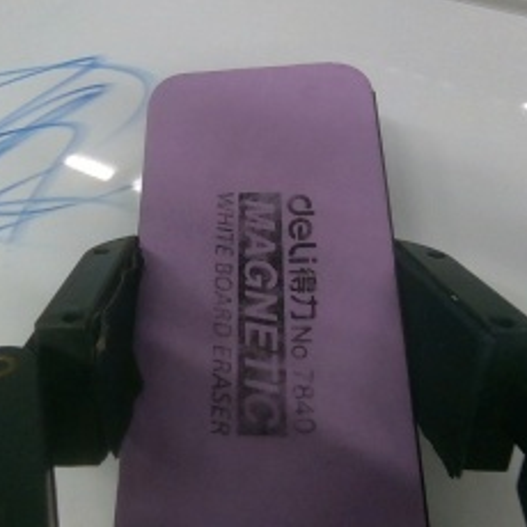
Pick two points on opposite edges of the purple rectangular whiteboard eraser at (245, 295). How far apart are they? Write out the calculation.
Physical size ~ 4.4 cm
Endpoints: (140, 295), (395, 295)
Size in pixels = 395 - 140 = 255 px
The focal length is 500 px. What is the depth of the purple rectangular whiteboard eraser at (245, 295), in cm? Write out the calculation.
Depth = focal length * physical size / size in pixels = 500 * 4.4 / 255 = 8.6 cm
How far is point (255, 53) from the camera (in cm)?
15.0
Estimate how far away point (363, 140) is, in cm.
9.2
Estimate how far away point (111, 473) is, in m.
0.112
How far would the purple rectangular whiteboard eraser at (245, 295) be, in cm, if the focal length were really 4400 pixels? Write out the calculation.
Depth = focal length * physical size / size in pixels = 4400 * 4.4 / 255 = 75.9 cm
